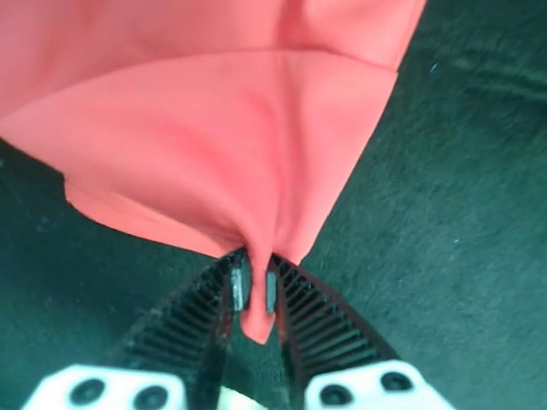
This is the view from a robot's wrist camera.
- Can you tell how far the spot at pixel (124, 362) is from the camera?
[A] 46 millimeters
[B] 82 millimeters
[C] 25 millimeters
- B
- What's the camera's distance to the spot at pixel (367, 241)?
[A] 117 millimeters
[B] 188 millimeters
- B
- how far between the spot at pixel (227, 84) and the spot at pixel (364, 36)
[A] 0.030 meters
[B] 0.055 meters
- B
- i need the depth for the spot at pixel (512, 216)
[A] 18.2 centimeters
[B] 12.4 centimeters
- A
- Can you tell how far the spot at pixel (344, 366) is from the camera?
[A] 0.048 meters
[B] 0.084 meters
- B
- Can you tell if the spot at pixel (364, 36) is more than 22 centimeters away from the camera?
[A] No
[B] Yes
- A
